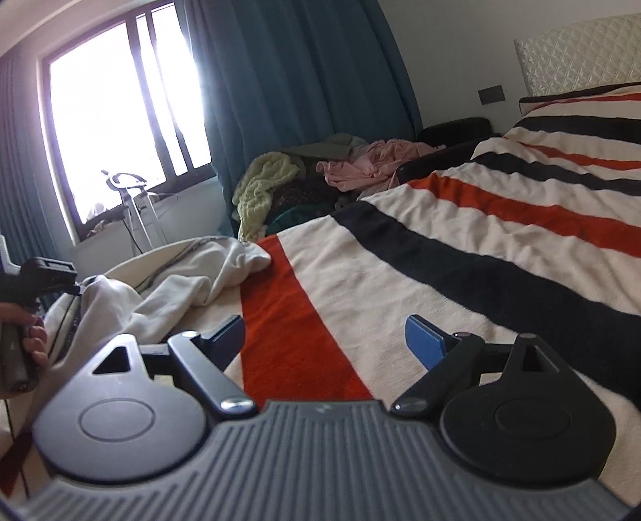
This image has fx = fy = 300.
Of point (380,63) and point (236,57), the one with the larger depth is point (380,63).
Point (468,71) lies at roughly 4 ft from the camera.
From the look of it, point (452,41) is 4 ft from the camera.
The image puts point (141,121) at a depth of 5 ft.
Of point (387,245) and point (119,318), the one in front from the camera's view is point (119,318).
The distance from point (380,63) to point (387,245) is 6 ft.
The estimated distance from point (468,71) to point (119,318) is 6 ft.
